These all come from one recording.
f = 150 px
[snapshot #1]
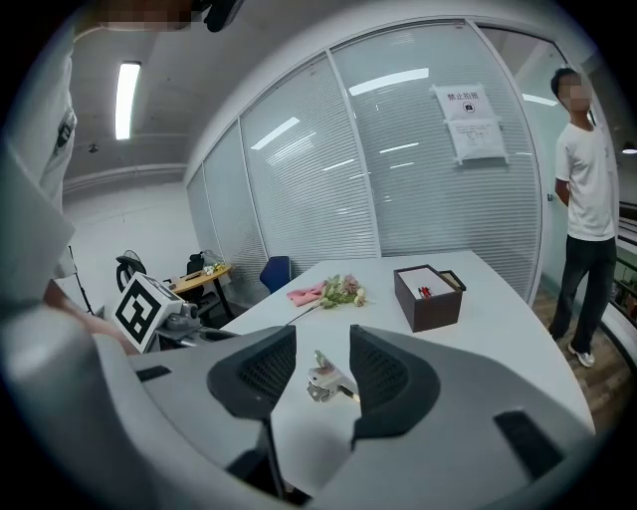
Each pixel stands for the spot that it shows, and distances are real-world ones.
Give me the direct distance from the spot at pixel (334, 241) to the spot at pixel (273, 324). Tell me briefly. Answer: I get 73.6cm.
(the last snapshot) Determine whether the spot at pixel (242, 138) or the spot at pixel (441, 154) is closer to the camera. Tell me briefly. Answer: I'd say the spot at pixel (441, 154).
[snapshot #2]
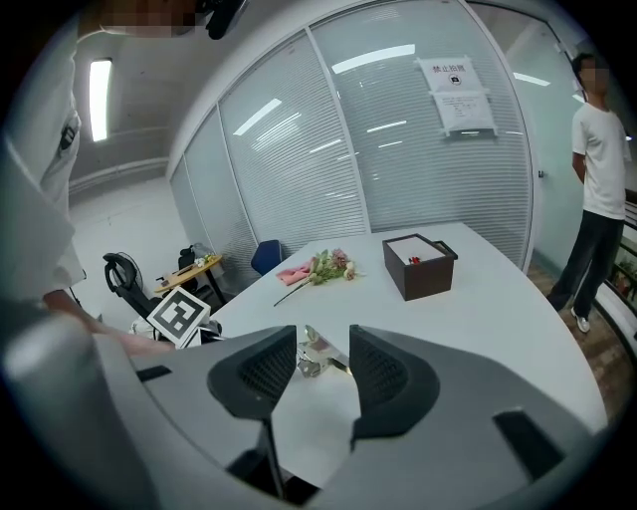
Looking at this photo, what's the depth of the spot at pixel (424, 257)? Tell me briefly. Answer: It's 42.1cm away.
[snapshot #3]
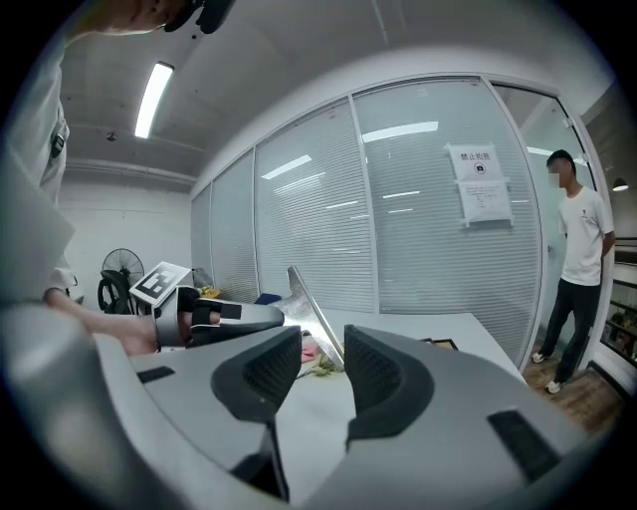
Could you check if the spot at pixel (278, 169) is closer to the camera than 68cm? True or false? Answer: False.
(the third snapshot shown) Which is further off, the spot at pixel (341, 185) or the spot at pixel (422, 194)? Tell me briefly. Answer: Looks like the spot at pixel (341, 185).
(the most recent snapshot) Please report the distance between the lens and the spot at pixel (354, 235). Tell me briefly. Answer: I'd estimate 94.1cm.
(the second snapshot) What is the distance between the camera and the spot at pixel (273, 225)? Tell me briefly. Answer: Looks like 129.3cm.
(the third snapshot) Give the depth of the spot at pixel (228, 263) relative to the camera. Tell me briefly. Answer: Approximately 172.5cm.
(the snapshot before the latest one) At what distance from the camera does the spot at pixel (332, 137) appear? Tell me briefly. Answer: Depth: 78.7cm.
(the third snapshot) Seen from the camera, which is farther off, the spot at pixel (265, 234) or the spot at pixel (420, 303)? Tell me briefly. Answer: Probably the spot at pixel (265, 234).
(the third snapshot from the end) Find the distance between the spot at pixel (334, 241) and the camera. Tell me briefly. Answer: Around 108.7cm.
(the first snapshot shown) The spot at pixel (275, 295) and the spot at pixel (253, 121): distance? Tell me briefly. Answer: It's about 164.0cm.
